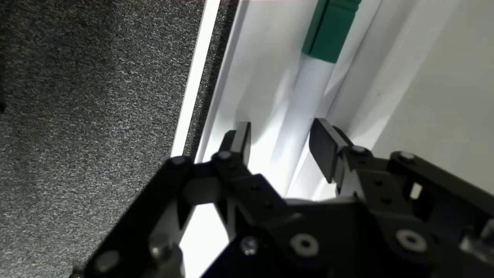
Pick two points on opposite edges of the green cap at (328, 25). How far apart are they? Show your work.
True size ≈ 1.9 cm
Opposite edges: (312, 19), (347, 32)
Size in the image = √((347 - 312)² + (32 - 19)²) = 37 px
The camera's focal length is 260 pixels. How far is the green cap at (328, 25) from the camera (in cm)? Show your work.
Distance = focal length · true size / size in the image = 260 · 1.9 / 37 = 13.4 cm
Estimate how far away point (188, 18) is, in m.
0.721
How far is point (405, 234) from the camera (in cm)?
7.5
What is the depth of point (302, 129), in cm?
17.3
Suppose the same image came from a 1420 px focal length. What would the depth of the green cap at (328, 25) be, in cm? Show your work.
Distance = focal length · true size / size in the image = 1420 · 1.9 / 37 = 72.9 cm
